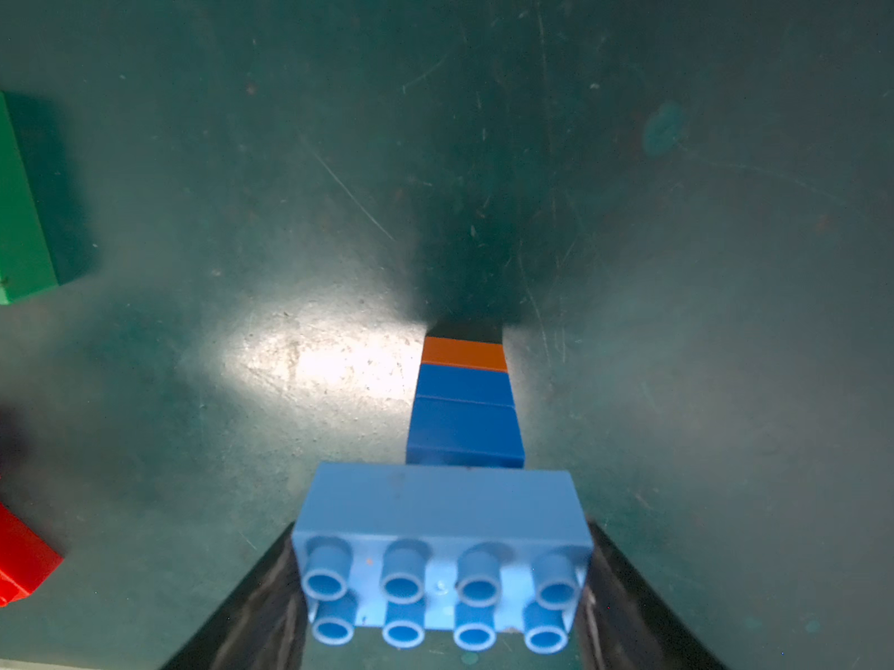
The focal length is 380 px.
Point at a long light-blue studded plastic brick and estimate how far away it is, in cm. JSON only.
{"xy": [439, 548], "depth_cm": 8.0}
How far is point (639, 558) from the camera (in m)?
0.20
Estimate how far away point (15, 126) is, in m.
0.13
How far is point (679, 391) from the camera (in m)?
0.16
